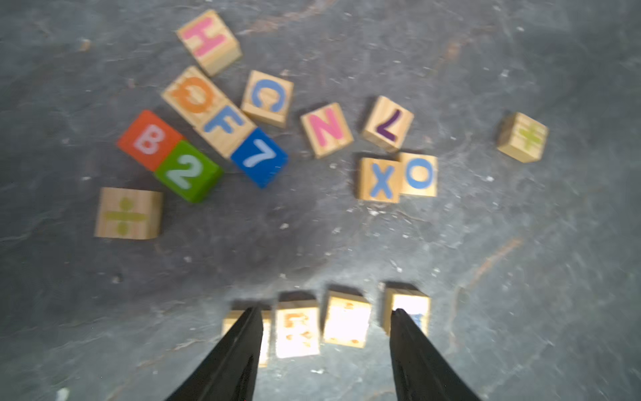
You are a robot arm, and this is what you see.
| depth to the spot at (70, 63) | 0.160 m |
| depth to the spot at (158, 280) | 0.157 m |
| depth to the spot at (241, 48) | 0.177 m |
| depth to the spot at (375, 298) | 0.177 m |
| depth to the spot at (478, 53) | 0.207 m |
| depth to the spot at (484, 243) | 0.193 m |
